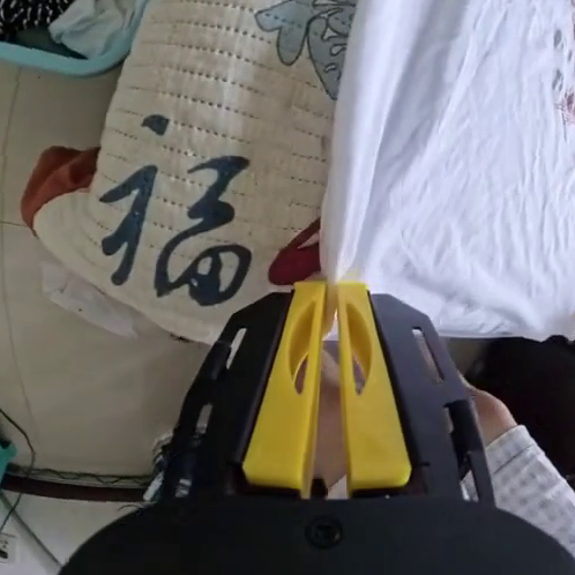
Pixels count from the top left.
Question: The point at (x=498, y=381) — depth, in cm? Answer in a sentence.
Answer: In camera coordinates, the point at (x=498, y=381) has a depth of 138.3 centimeters.

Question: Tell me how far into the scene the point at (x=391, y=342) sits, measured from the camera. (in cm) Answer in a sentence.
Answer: From the look of it, the point at (x=391, y=342) is 9.0 centimeters from the camera.

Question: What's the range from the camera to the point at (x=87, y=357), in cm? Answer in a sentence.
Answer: The point at (x=87, y=357) is at a depth of 79.7 centimeters.

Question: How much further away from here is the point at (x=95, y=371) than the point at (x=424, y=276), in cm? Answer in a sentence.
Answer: Relative to the point at (x=424, y=276), the point at (x=95, y=371) is further back by 58.2 centimeters.

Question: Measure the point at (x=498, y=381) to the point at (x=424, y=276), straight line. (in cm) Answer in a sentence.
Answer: The point at (x=498, y=381) and the point at (x=424, y=276) are 156.3 centimeters apart.

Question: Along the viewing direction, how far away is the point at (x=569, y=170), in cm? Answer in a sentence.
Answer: From the lens, the point at (x=569, y=170) is about 25.4 centimeters away.

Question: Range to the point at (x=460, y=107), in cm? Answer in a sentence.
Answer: The image puts the point at (x=460, y=107) at a depth of 18.4 centimeters.

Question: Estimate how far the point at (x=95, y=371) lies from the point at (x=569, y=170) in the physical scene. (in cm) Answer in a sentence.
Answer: The actual distance between the point at (x=569, y=170) and the point at (x=95, y=371) is close to 109.6 centimeters.

